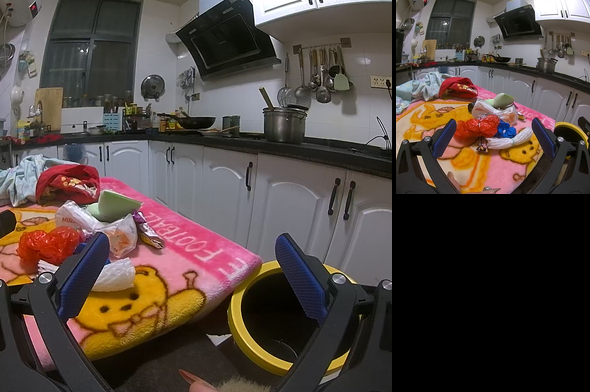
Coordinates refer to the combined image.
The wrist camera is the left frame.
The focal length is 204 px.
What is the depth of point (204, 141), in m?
1.131
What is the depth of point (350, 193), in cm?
48.7
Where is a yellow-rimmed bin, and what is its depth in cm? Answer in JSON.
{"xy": [281, 319], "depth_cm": 38.2}
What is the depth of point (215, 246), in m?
0.374
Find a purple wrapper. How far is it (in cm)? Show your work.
Position in the image: (150, 236)
Edge pixels: (132, 213), (159, 248)
Apparent span = sqrt((159 - 132)**2 + (248 - 213)**2) = 44 px
Actual span ~ 8.1 cm
Distance = focal length * actual span / apparent span = 204 * 8.1 / 44 = 37.6 cm
